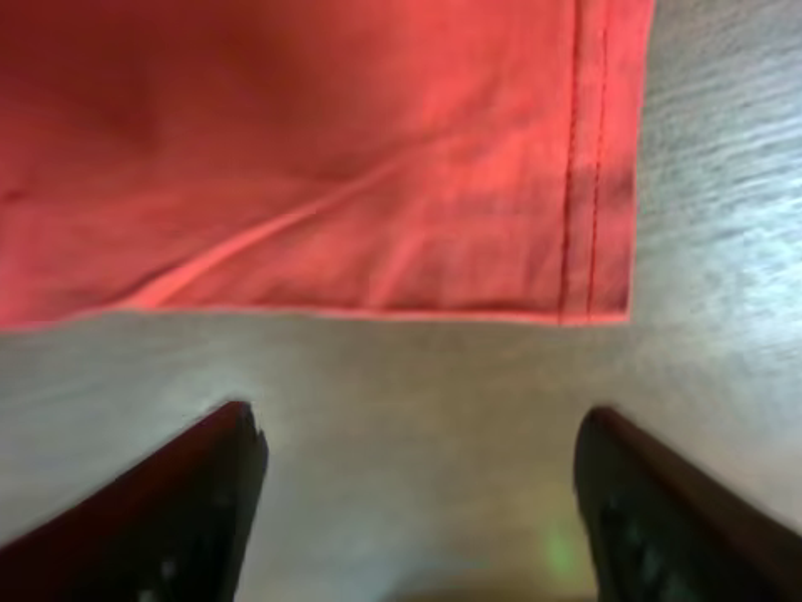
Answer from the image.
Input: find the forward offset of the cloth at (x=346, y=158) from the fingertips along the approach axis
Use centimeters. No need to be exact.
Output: 7
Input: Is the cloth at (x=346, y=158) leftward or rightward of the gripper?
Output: left
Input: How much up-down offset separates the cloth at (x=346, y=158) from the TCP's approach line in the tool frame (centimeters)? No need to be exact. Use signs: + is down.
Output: -5
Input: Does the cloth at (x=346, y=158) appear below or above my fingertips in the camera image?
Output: above
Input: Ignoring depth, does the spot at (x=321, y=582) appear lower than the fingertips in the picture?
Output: yes
